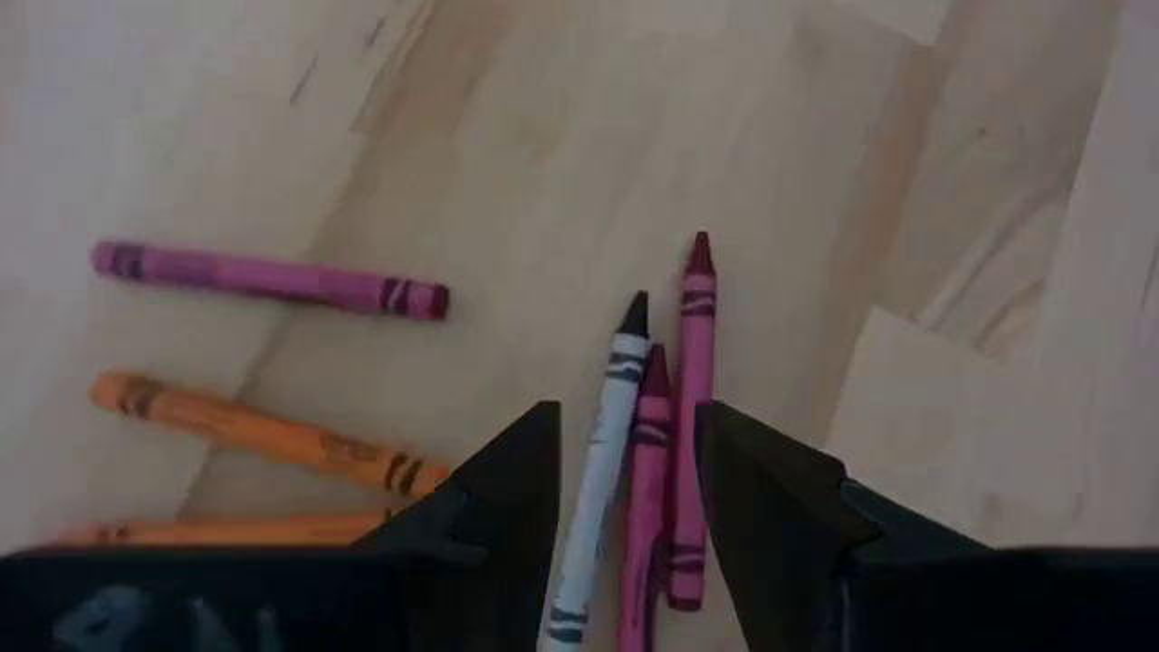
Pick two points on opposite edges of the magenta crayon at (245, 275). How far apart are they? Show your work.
Real span ≈ 8.3 cm
Edge pixels: (92, 255), (447, 303)
Apparent span = √((447 - 92)² + (303 - 255)²) = 358 px
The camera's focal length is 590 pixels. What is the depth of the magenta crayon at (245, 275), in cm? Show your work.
Distance from the camera = focal length · real span / apparent span = 590 · 8.3 / 358 = 13.7 cm
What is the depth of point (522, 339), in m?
0.146
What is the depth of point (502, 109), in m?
0.153
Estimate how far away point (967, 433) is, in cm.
15.4
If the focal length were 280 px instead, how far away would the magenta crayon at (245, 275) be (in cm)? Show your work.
Distance from the camera = focal length · real span / apparent span = 280 · 8.3 / 358 = 6.5 cm
